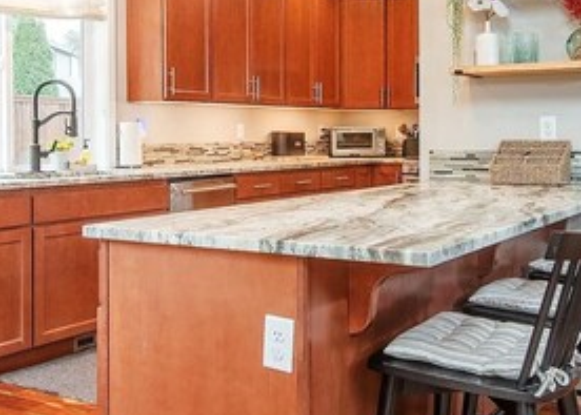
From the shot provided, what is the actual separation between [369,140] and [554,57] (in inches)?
126

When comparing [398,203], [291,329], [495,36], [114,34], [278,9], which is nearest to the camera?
[291,329]

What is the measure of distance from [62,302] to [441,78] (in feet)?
6.91

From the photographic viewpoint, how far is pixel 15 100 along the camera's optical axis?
453 centimetres

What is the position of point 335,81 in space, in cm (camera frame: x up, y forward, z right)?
(105, 688, 37)

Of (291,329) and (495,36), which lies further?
(495,36)

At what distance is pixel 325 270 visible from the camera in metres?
1.79

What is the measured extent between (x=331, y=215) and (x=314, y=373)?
52 cm

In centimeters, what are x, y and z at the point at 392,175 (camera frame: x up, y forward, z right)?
(26, 675, 81)

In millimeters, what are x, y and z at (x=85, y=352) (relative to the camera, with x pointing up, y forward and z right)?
(-733, 4124, -1040)

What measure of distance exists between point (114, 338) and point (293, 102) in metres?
4.46

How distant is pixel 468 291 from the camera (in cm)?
276

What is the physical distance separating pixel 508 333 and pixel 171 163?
3.71m

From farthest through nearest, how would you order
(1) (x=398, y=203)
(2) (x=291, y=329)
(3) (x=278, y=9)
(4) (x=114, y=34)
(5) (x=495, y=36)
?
(3) (x=278, y=9)
(4) (x=114, y=34)
(5) (x=495, y=36)
(1) (x=398, y=203)
(2) (x=291, y=329)

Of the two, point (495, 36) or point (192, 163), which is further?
point (192, 163)

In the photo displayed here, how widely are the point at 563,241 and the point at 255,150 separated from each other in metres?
4.82

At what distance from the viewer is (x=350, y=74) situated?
22.7ft

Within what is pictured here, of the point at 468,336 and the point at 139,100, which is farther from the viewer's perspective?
the point at 139,100

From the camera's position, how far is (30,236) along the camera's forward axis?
3.70 meters

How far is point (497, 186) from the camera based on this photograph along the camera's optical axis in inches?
139

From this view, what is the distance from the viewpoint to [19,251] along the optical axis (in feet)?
12.0

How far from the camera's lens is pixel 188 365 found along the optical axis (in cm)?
191

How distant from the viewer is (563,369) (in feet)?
6.19
